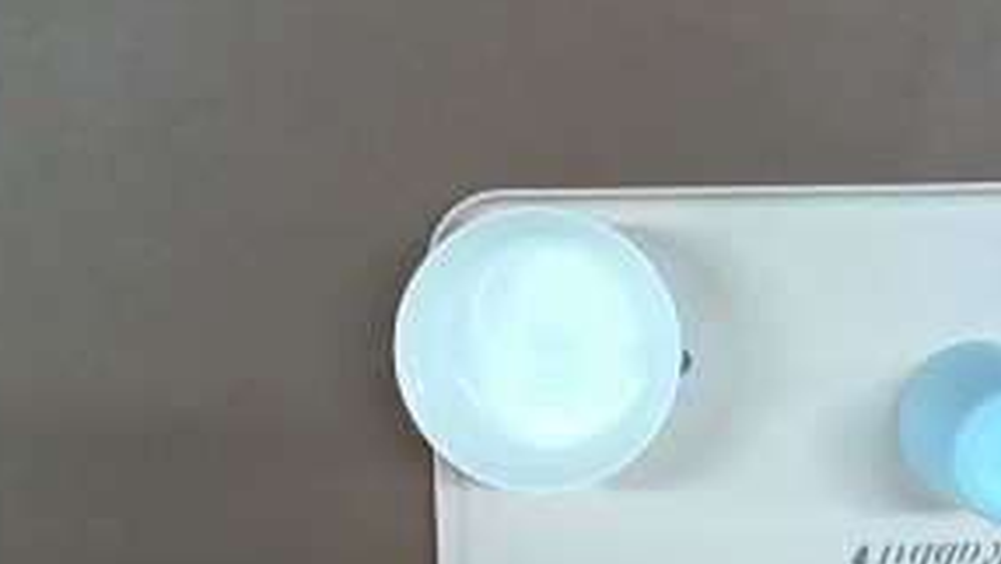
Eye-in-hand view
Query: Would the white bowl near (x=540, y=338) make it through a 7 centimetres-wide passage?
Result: No.
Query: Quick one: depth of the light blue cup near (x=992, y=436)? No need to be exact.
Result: 52 centimetres.
